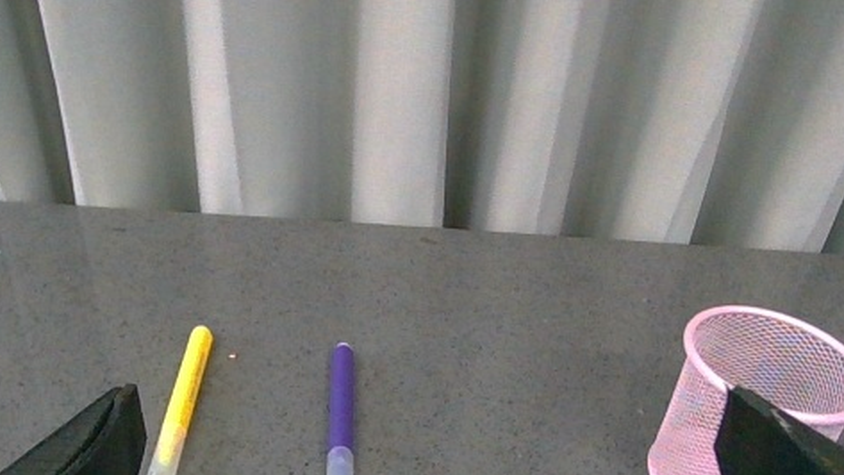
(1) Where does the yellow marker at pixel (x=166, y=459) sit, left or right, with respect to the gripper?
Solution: Left.
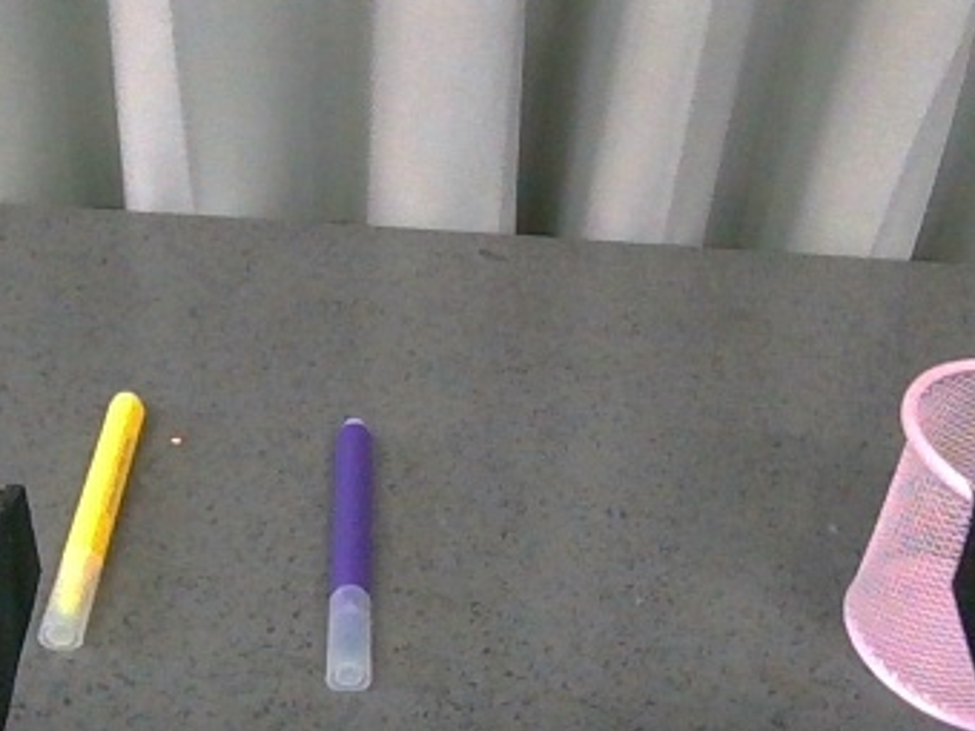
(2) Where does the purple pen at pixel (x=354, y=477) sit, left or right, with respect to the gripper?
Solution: Left.
